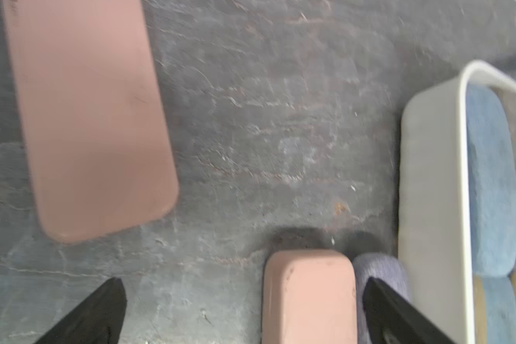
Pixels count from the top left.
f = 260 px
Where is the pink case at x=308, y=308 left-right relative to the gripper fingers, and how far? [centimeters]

right 4.4

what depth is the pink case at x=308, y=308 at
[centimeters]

18.2

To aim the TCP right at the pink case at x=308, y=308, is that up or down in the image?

down

